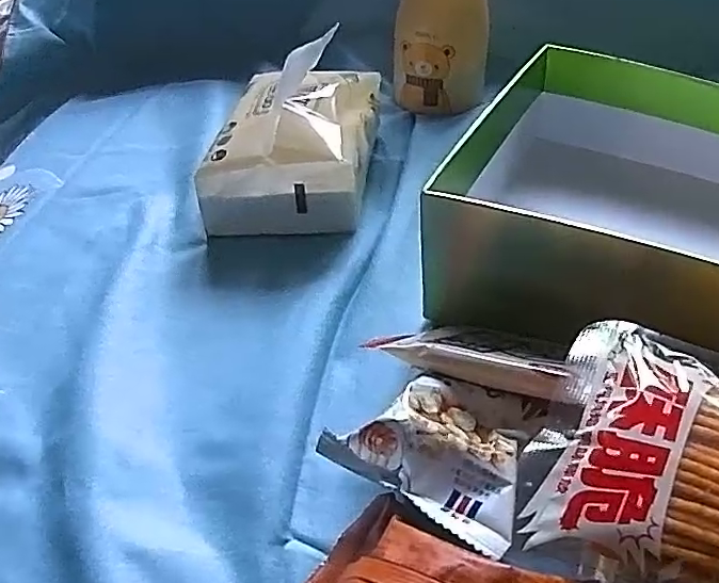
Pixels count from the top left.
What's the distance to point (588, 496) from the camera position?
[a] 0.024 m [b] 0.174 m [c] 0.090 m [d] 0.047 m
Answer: [b] 0.174 m
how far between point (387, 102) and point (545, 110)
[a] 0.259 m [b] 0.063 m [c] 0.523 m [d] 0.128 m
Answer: [d] 0.128 m
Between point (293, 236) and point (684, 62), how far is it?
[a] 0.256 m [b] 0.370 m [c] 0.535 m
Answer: [b] 0.370 m
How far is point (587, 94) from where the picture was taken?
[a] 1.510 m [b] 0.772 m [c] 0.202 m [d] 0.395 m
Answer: [d] 0.395 m
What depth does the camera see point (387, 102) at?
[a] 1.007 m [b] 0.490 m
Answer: [b] 0.490 m
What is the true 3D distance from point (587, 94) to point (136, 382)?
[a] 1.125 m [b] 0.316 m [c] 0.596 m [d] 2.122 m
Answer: [b] 0.316 m
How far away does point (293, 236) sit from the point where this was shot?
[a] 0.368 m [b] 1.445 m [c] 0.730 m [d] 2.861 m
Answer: [a] 0.368 m
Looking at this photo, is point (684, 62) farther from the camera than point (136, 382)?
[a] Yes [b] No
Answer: [a] Yes
